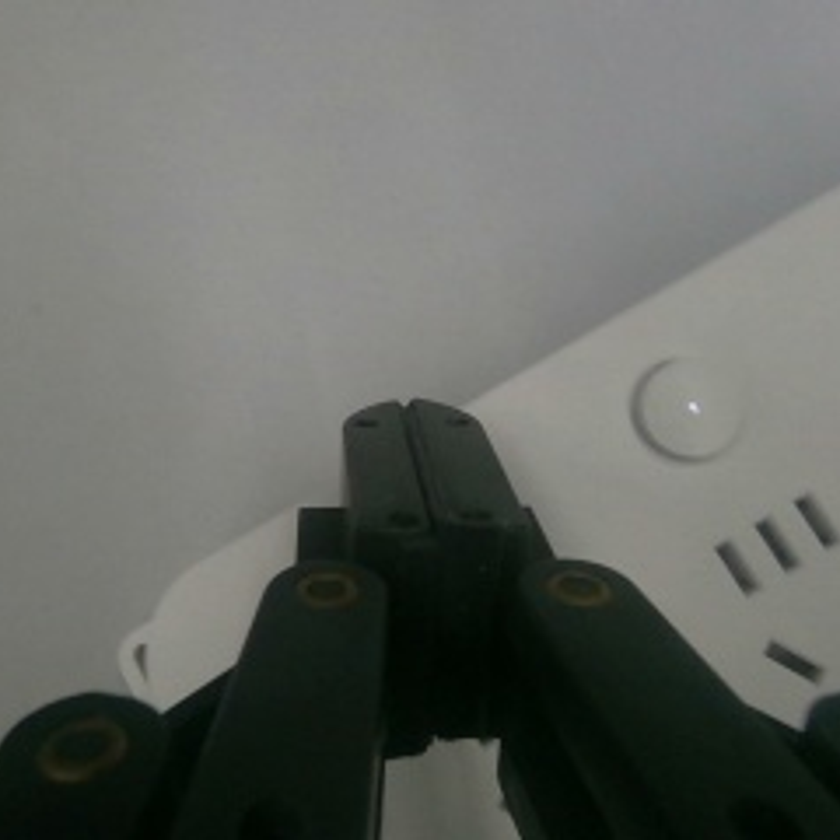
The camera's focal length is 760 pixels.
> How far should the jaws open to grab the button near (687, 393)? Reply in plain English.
The breadth of the button near (687, 393) is about 0.015 metres.
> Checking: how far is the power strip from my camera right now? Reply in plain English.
The distance from the camera to the power strip is 0.108 metres.
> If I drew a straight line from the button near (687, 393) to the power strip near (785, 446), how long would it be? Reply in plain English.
The Euclidean distance from the button near (687, 393) to the power strip near (785, 446) measures 0.016 metres.
